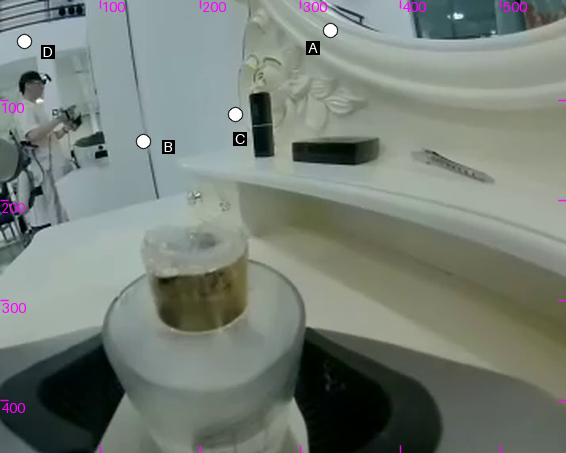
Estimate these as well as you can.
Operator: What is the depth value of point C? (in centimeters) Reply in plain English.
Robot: Maybe 44.2 cm.
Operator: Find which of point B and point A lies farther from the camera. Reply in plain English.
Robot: Point B, I'd say.
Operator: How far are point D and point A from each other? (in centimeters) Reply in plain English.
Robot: I get 381.0 cm.
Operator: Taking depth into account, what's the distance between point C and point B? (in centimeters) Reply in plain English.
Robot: Close to 110.2 cm.
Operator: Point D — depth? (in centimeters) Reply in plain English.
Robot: Somewhere near 126.8 cm.
